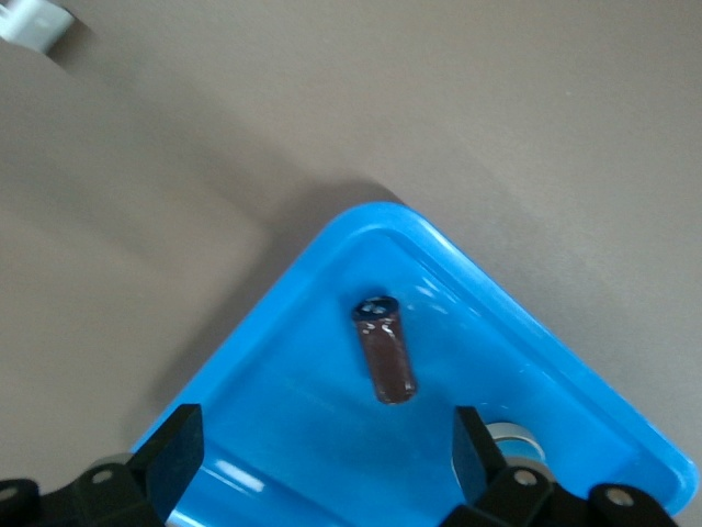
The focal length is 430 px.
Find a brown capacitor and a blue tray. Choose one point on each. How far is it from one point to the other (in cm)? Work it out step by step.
Brown capacitor: pixel (376, 315), depth ≈ 24.4 cm
Blue tray: pixel (305, 450), depth ≈ 30.5 cm
Difference across the image ≈ 11.4 cm
Depth difference = 30.5 - 24.4 = 6.1 cm
Total distance = sqrt(difference across the image^2 + depth difference^2) = sqrt(11.4^2 + 6.1^2) = 12.9 cm
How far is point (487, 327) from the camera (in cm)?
27.6
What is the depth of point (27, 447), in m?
0.295
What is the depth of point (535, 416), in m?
0.305
